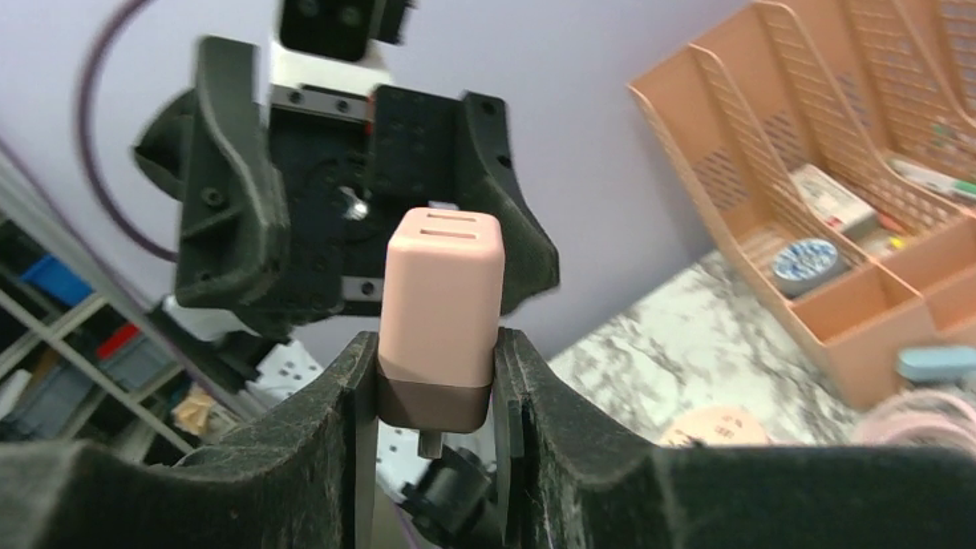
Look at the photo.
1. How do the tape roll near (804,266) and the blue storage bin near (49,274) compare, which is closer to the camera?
the tape roll
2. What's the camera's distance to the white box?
665 mm
